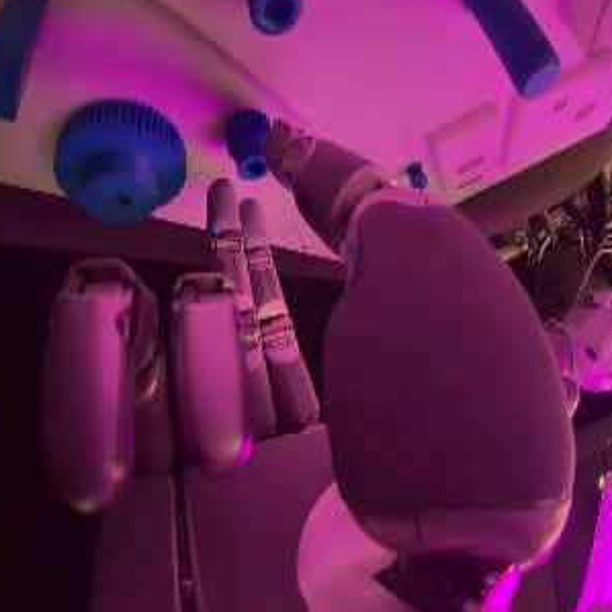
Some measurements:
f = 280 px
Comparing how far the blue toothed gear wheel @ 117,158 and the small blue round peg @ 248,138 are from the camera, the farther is the small blue round peg.
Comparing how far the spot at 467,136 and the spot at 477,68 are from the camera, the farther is the spot at 467,136.
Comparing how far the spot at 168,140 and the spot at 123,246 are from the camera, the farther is the spot at 123,246.
